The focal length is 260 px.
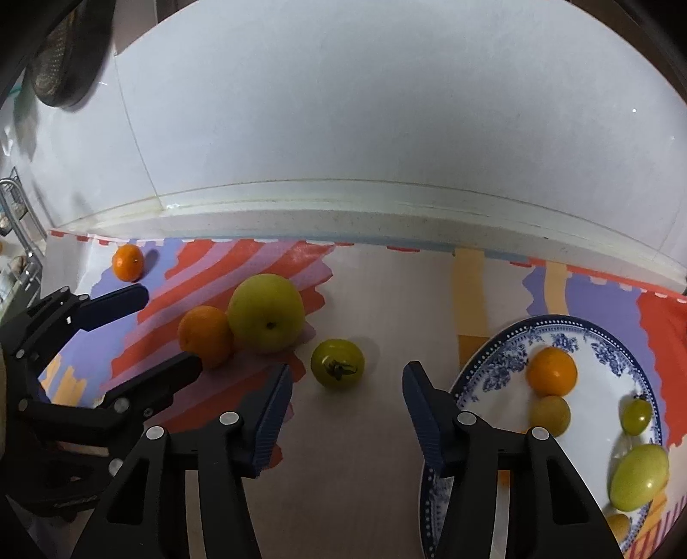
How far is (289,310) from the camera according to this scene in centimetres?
14.7

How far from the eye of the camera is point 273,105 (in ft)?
0.495

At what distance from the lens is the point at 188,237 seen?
0.249 meters

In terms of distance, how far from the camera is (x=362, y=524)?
0.319 feet

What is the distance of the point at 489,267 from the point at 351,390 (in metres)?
0.143

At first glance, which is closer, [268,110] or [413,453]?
[413,453]

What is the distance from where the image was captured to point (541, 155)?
0.135m

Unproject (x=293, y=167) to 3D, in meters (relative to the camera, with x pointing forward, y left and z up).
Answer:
(0.191, 0.043, 0.103)

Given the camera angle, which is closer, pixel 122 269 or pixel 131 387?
pixel 131 387

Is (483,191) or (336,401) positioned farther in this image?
(483,191)

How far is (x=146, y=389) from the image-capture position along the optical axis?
85mm

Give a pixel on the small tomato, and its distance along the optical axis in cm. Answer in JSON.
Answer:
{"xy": [338, 363], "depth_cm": 13.4}

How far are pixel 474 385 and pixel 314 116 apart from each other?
0.665 feet

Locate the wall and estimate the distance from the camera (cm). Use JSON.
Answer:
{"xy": [365, 108], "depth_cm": 14.6}

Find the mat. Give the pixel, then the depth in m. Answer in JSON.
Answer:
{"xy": [386, 452], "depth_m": 0.124}

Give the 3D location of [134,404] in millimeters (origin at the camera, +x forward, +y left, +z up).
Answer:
(75, 87, -44)

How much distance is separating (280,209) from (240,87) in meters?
0.109

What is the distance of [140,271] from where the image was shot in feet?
0.747

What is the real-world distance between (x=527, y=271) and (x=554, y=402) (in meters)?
0.117

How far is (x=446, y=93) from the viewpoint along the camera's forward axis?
124mm

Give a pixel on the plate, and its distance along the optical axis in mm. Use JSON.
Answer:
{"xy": [571, 331], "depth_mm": 144}
